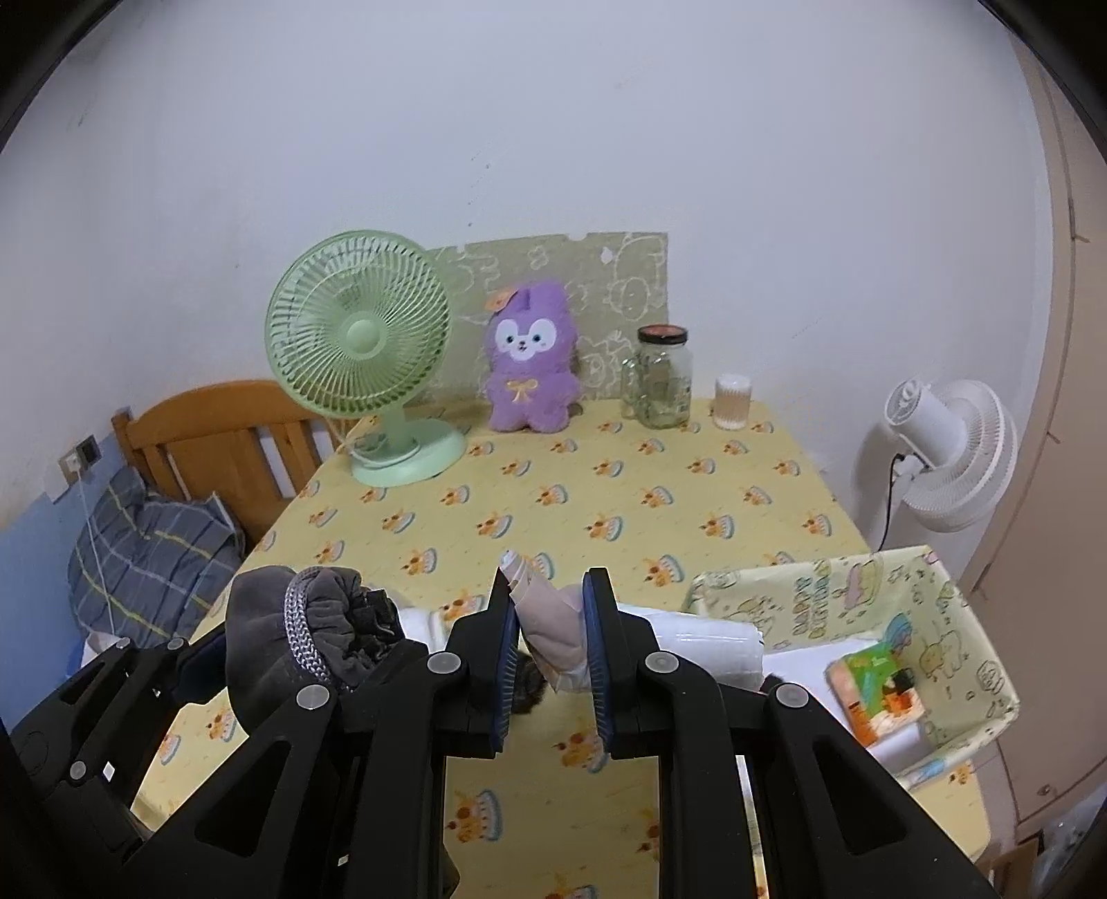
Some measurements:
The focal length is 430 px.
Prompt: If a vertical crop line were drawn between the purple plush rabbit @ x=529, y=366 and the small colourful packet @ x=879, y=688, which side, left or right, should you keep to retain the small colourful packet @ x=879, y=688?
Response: Right

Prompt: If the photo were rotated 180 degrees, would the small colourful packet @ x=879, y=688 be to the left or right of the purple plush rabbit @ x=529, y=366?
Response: Left

